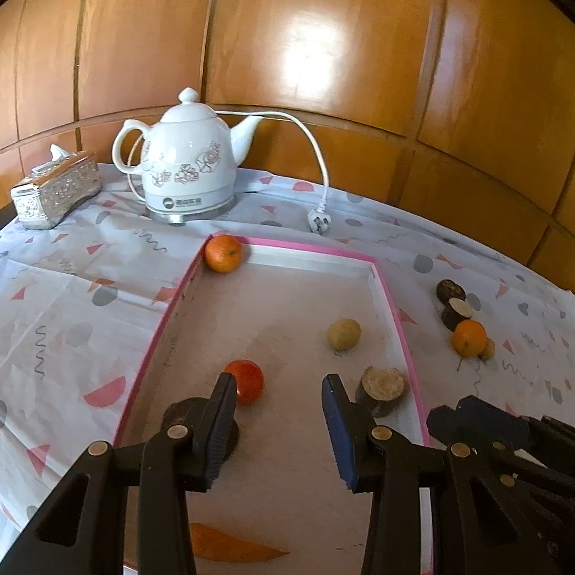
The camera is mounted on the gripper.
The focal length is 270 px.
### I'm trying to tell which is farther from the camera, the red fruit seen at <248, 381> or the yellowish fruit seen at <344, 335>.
The yellowish fruit

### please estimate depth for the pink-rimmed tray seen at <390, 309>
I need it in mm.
233 millimeters

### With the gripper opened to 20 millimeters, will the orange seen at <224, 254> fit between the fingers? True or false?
False

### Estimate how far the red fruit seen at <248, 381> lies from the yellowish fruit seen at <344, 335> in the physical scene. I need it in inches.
3.4 inches

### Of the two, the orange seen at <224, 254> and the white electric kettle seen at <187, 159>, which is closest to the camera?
The orange

